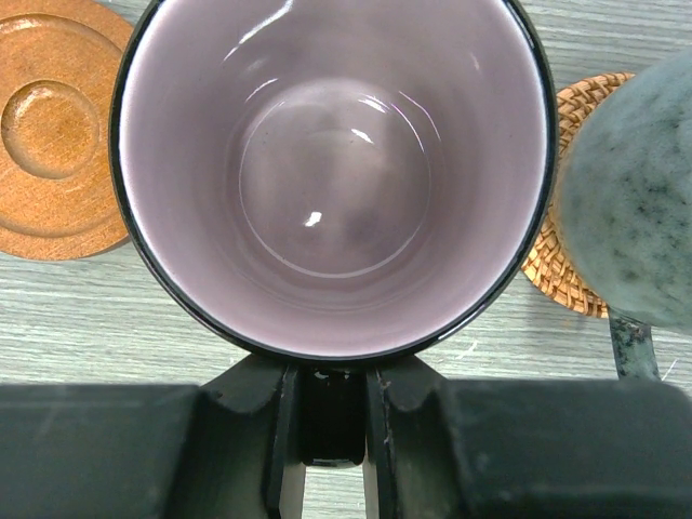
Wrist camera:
Query: Does the woven coaster at (584,96) or the mauve cup at (336,174) sit farther from the camera? Answer in a sentence.
Result: Comparing the woven coaster at (584,96) with the mauve cup at (336,174), the object at greater depth is the woven coaster.
Query: If I'm looking through this camera, how far away is point (314,16)? Tell me briefly.
Result: Measured from the camera, point (314,16) is 10.4 centimetres away.
Query: The mauve cup at (336,174) from the grey-green cup at (633,184), distance? Answer in a sentence.
Result: The straight-line distance between the mauve cup at (336,174) and the grey-green cup at (633,184) is 8.6 centimetres.
Query: Is the grey-green cup at (633,184) at less than 5 centimetres from the camera?
Result: no
Query: I need the actual distance from the woven coaster at (584,96) to point (634,245), not the on-screen one. Answer in a sentence.
Result: As the crow flies, the woven coaster at (584,96) to point (634,245) is 9.3 centimetres.
